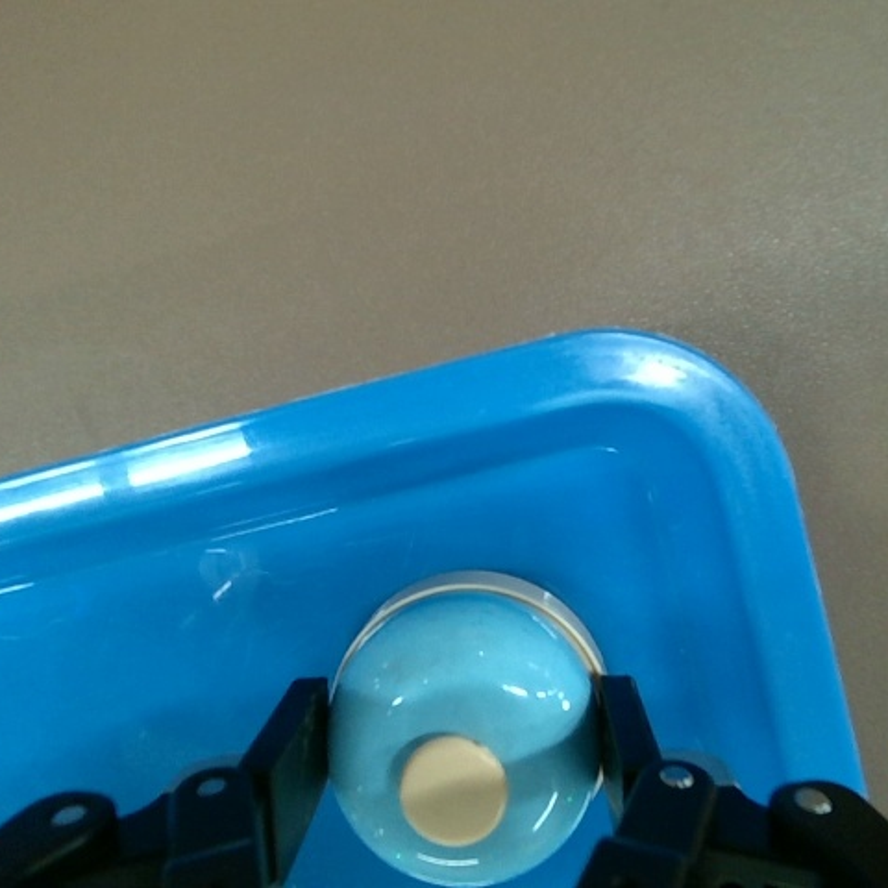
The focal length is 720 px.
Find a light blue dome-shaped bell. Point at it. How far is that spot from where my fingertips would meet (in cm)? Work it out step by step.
Where the fingertips would meet: at (462, 707), depth: about 16.4 cm
Light blue dome-shaped bell: at (461, 722), depth: about 13.4 cm
Forward = object depth - fingertip depth = 13.4 - 16.4 = -3.0 cm
Right of the fingertips: about 0.2 cm
Down from the fingertips: about -0.8 cm
Straight-line distance = sqrt(forward^2 + right^2 + down^2) = sqrt((-3.0)^2 + 0.2^2 + (-0.8)^2) = 3.1 cm
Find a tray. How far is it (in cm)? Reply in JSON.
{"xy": [121, 605], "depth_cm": 17.6}
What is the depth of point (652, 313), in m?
0.168
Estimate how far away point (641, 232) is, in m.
0.168
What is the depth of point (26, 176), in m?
0.176
